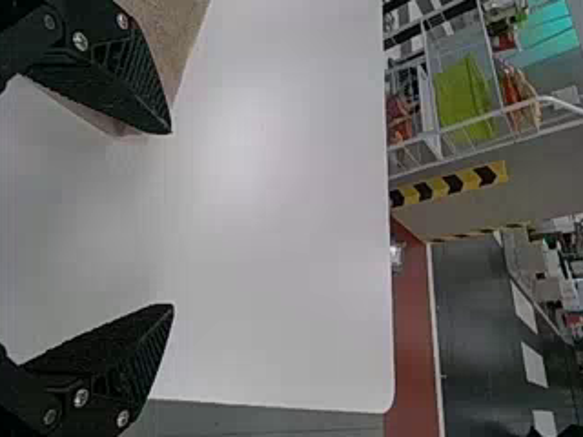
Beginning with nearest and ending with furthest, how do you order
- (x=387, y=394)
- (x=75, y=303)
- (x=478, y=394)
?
(x=75, y=303) → (x=387, y=394) → (x=478, y=394)

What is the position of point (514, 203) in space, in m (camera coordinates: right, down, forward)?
(1.440, -0.100, 2.435)

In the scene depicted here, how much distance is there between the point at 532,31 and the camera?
82.52 inches

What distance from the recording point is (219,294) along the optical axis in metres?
0.340

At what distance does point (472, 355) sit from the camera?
140.90 inches

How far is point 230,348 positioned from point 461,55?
2210 millimetres

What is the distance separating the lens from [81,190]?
0.885 feet

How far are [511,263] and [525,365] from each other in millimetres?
1624

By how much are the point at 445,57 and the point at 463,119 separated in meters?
0.675

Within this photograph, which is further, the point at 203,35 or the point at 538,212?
the point at 538,212

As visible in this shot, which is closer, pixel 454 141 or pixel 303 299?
pixel 303 299

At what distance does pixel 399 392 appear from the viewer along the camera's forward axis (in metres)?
2.443

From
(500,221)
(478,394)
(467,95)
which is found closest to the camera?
(467,95)

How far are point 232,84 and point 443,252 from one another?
3.516 m

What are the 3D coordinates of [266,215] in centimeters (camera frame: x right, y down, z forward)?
(-2.4, -0.3, 41.1)

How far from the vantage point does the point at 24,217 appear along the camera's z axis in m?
0.241

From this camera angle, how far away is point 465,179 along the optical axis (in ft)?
7.468

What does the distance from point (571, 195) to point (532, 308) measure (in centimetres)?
584.7

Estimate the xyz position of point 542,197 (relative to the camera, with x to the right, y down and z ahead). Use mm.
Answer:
(1568, -131, 2345)

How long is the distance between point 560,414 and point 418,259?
252.26 inches

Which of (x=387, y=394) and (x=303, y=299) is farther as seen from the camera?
(x=387, y=394)

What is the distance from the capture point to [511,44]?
180.4 centimetres

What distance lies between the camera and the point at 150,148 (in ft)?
1.045
